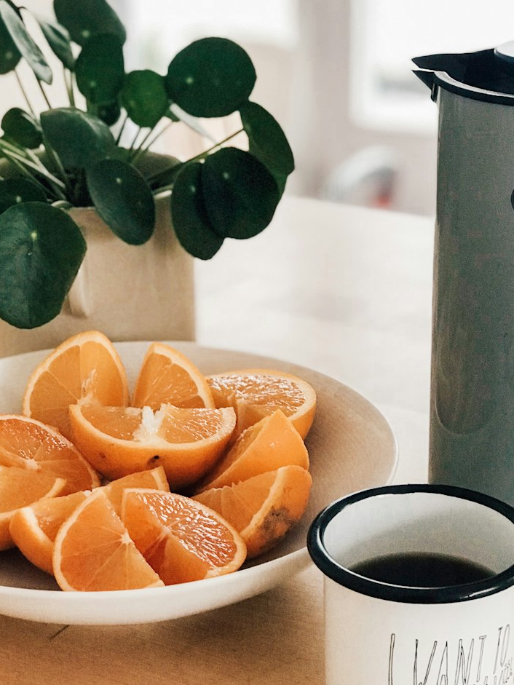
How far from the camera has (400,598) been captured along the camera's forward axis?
0.50 m

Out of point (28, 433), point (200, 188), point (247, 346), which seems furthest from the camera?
point (247, 346)

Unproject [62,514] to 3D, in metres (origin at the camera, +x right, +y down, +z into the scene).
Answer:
(-0.12, 0.10, 0.63)

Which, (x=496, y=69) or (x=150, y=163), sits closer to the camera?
(x=496, y=69)

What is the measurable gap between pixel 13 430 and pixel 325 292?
1.87ft

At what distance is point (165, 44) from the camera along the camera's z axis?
311 cm

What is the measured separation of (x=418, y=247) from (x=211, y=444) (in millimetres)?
711

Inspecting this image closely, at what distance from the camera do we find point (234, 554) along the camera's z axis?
23.8 inches

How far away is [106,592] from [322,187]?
9.64 feet

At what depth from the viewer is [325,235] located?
138 cm

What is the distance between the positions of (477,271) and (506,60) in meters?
0.12

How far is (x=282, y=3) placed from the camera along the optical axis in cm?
334

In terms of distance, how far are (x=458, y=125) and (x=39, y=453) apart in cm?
34

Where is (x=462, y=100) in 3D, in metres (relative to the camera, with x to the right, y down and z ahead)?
(0.12, -0.14, 0.60)

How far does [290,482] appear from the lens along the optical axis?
0.64m

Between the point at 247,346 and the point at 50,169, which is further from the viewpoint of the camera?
the point at 247,346

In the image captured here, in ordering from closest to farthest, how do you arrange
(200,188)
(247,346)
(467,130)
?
(467,130) → (200,188) → (247,346)

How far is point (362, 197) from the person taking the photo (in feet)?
9.76

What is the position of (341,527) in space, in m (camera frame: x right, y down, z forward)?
(0.05, 0.10, 0.57)

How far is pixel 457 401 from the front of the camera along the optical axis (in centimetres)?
66

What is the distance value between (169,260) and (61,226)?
0.47ft

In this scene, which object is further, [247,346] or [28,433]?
[247,346]

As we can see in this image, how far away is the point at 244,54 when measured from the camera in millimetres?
829
